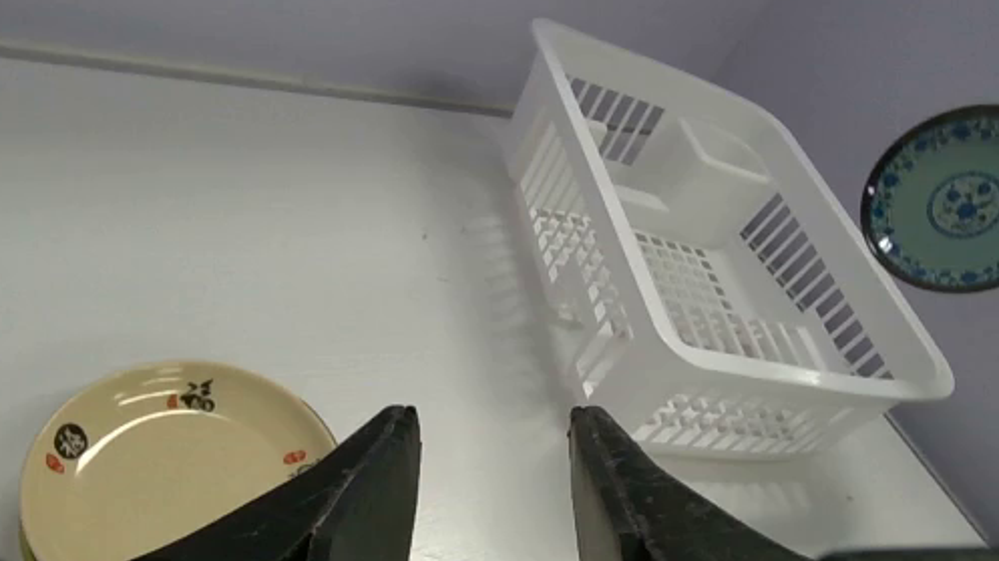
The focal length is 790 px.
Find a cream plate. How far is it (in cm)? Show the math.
Location: (175, 451)
Edges: (20, 519), (282, 387)
Apparent size = √((282 - 20)² + (519 - 387)²) = 293 px
Physical size ≈ 14.1 cm
Distance from the camera = focal length × physical size / apparent size = 790 × 14.1 / 293 = 38.0 cm
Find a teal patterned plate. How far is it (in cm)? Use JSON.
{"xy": [973, 202], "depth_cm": 57.8}
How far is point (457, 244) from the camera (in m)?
0.68
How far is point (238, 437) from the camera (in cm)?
43.6
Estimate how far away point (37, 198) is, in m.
0.52
